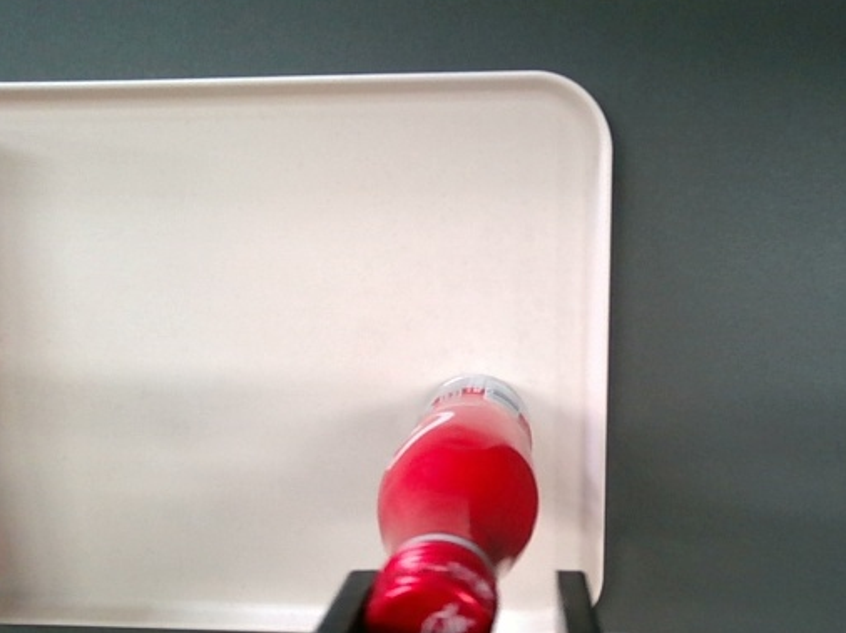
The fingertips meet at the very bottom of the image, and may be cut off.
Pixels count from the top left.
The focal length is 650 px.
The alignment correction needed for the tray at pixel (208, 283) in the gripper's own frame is 13.1 centimeters left and 8.1 centimeters up.
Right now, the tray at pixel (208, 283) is 22.6 centimeters from the gripper tips.
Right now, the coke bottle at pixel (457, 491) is 3.0 centimeters from the gripper tips.
